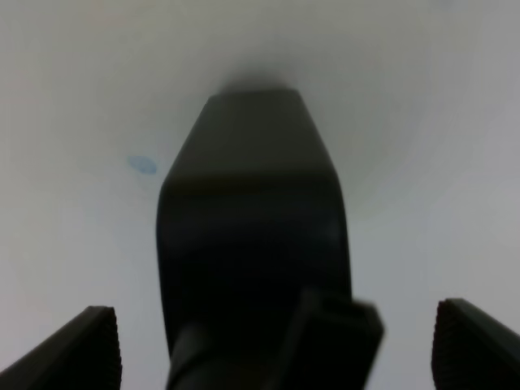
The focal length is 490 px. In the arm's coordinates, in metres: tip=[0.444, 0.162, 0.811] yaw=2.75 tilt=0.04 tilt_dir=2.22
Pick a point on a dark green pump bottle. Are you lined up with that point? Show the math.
Dark green pump bottle: at (252, 236)
Going straight down, the gripper lands at: (264, 185)
Offset right in the image ≈ -0.005 m
Offset up in the image ≈ 0.031 m (as if seen from straight overhead; perspective puts the point's pixel below the landing spot)
Image right, in the arm's axes = (cos(yaw), sin(yaw)) = (cos(2.75), sin(2.75)) = (-0.924, 0.382)
Image up, in the arm's axes = (-sin(yaw), cos(yaw)) = (-0.382, -0.924)
Move = offset right × image right + offset up × image up = -0.005 × (-0.924, 0.382) + 0.031 × (-0.382, -0.924) = (-0.007, -0.031) m
Target = tip + move = (0.444, 0.162) + (-0.007, -0.031) = (0.437, 0.131) m
Distance to move = √((-0.007)² + (-0.031)²) = 0.032 m
Lined up (within 0.02 m)? 0.032 ≥ 0.02, so no
